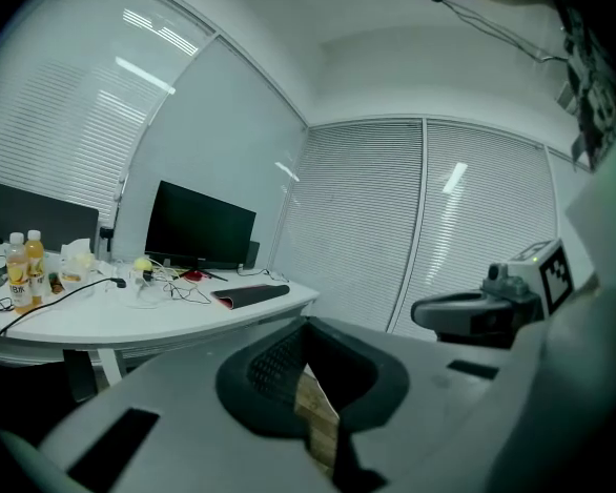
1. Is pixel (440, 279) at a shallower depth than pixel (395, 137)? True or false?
true
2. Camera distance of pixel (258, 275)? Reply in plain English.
The depth of pixel (258, 275) is 1243 mm.
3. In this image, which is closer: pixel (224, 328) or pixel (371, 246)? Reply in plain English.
Looking at pixel (224, 328) and pixel (371, 246), the camera sits closer to pixel (224, 328).
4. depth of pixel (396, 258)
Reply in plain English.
The estimated depth of pixel (396, 258) from the camera is 1044 mm.
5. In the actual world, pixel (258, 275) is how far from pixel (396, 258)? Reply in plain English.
Straight-line distance, pixel (258, 275) to pixel (396, 258): 1060 mm.
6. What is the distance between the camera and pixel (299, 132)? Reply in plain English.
Looking through the camera, pixel (299, 132) is about 1494 mm away.
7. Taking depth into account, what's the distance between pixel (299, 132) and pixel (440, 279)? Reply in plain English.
Between pixel (299, 132) and pixel (440, 279), the distance is 1856 mm.
